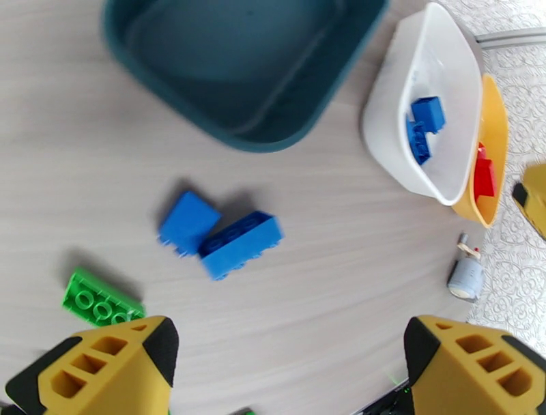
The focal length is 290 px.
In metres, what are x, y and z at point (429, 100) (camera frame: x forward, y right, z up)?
(0.297, 0.181, 0.124)

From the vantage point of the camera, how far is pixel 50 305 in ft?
0.506

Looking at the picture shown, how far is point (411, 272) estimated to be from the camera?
37.3 centimetres

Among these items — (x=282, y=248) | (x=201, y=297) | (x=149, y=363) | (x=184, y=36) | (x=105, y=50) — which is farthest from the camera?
(x=282, y=248)

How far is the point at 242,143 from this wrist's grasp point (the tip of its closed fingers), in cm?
10.8

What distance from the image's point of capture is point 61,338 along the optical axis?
0.158 metres

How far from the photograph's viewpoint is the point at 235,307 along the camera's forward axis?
239mm

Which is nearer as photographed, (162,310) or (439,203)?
(162,310)

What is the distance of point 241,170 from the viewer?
0.752 ft

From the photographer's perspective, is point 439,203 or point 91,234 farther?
point 439,203

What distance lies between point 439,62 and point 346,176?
263 millimetres

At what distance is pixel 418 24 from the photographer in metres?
0.251

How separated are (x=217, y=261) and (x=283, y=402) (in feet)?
0.743

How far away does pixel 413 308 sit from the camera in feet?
1.297

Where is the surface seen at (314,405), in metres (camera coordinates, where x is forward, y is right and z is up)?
(0.312, 0.046, -0.276)

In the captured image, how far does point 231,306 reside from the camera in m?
0.237

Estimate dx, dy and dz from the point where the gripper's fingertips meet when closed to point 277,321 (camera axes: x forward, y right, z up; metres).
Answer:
(0.173, -0.006, -0.067)

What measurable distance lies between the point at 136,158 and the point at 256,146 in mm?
94

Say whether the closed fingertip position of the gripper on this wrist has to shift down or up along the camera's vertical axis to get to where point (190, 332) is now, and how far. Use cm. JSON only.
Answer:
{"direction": "down", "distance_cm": 6.4}

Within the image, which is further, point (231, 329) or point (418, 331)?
point (231, 329)

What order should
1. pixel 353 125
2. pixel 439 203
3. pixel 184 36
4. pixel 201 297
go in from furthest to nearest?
pixel 439 203, pixel 353 125, pixel 201 297, pixel 184 36

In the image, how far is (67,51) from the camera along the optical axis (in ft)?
0.465

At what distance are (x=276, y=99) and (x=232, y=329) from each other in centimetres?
20.5

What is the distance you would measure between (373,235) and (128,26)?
0.319 m

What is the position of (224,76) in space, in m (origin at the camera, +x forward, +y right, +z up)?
(0.209, -0.045, 0.100)

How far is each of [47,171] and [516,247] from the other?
0.818 m

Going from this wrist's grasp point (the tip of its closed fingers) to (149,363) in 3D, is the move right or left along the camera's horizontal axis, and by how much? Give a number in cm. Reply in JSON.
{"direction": "left", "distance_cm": 4.3}
